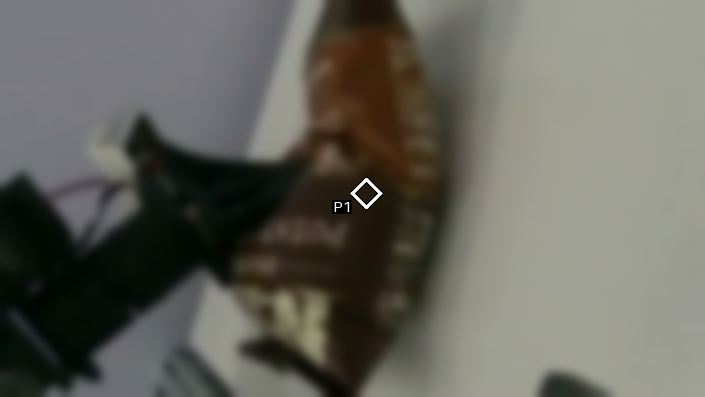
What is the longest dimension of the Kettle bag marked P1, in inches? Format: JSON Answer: {"value_in": 8.5}
